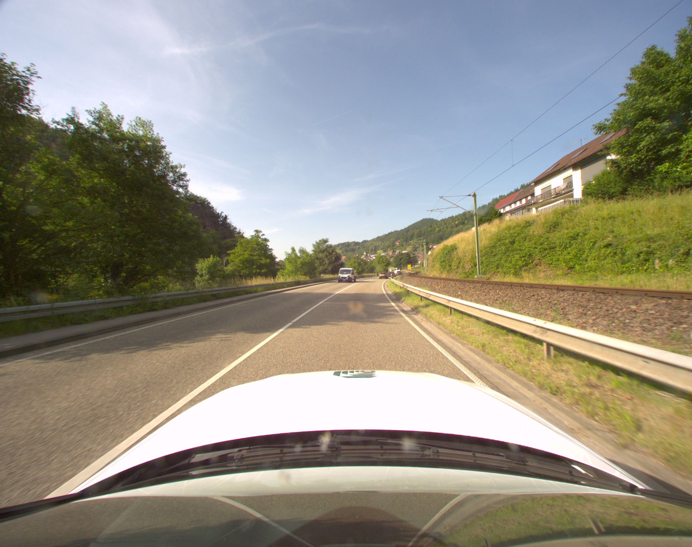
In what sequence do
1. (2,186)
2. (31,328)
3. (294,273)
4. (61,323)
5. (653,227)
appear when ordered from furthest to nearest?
1. (294,273)
2. (653,227)
3. (2,186)
4. (61,323)
5. (31,328)

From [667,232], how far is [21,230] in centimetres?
2572

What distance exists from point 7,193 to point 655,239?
83.9ft

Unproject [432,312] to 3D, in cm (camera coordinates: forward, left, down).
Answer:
(895, -282, 137)

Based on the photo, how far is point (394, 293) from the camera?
1758 cm

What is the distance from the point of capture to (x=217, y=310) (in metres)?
10.2

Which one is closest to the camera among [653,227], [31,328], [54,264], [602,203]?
[31,328]

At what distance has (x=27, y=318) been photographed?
632cm

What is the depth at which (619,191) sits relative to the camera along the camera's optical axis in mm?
19409

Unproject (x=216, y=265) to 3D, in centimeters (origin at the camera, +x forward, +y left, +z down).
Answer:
(4452, 2302, -112)

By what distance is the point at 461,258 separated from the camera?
101 feet

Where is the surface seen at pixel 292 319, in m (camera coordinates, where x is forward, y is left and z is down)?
(8.45, 1.91, 1.53)

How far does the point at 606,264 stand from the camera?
15110 mm

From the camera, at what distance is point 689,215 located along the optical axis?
12408 mm

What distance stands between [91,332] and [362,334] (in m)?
6.48

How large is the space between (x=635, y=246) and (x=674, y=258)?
6.57ft

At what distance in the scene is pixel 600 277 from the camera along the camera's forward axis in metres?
13.9

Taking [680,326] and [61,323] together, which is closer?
[680,326]

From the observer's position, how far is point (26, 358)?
450cm

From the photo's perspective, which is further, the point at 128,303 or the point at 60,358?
the point at 128,303

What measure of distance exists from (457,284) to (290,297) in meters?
9.83

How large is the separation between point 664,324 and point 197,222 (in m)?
18.5
